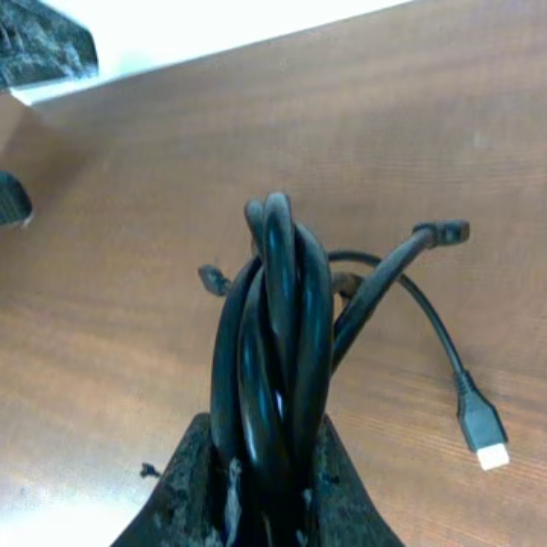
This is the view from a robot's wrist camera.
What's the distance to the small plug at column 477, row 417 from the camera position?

~30.5cm

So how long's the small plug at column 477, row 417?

~5.8cm

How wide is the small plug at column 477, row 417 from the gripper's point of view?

~2.4cm

